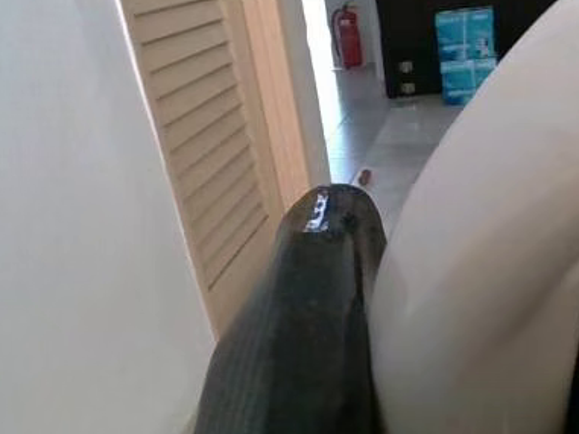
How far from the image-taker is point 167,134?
1.248 m

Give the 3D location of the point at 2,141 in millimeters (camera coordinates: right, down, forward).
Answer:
(-328, -87, 752)

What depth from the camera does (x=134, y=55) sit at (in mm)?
982

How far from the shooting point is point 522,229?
5.8 cm

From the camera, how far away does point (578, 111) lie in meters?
0.057

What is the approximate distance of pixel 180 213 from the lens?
1094mm

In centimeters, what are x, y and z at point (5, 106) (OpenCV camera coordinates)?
(-32.7, -12.9, 75.8)

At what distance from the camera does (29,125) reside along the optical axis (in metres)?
0.790

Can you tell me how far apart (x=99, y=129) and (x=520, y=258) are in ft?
2.964

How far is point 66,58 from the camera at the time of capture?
851mm

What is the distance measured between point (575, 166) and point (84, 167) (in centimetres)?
87.3

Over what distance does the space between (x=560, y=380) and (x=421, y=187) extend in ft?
0.075

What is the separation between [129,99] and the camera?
38.20 inches

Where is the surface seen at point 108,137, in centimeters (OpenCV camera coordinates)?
(-25.8, -11.6, 92.4)

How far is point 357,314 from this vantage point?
64 mm
